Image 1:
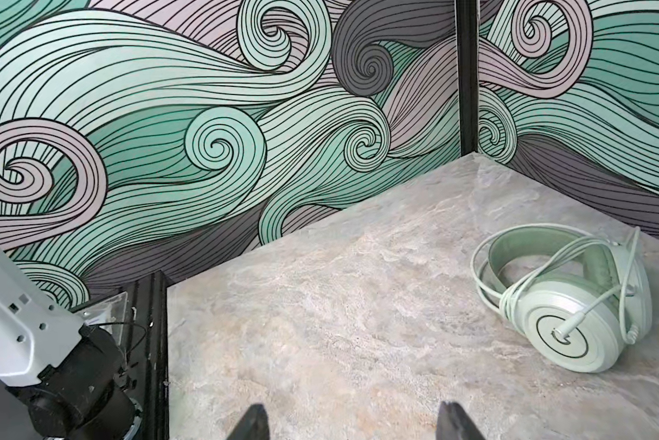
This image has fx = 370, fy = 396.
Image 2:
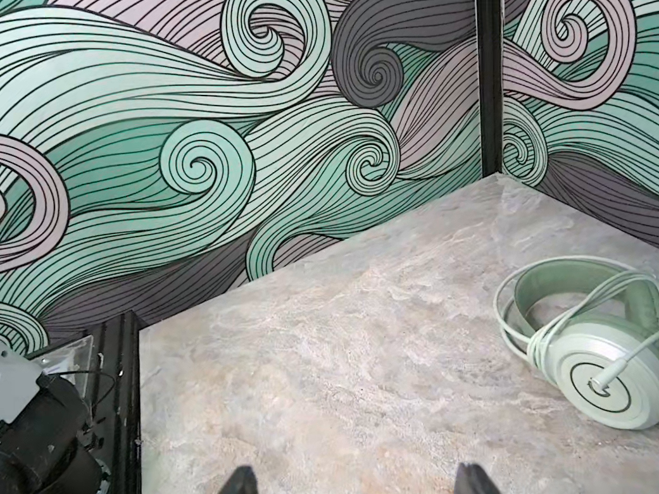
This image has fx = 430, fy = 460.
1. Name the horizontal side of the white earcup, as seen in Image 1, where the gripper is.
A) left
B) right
A
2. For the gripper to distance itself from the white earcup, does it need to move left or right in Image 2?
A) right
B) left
B
